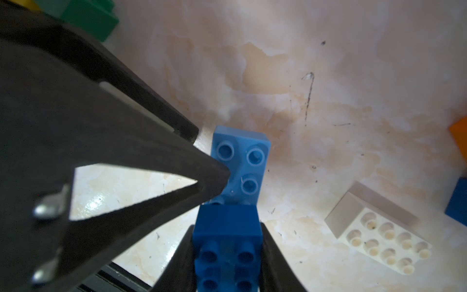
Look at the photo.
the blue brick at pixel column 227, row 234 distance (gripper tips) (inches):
1
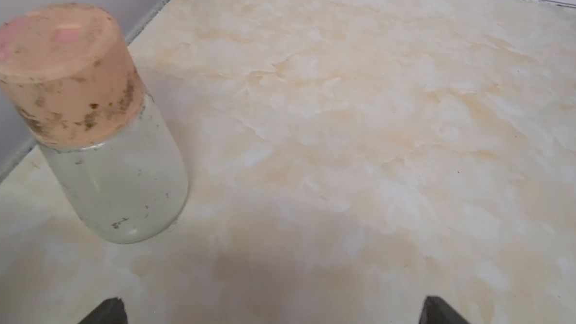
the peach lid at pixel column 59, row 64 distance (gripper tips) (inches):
4
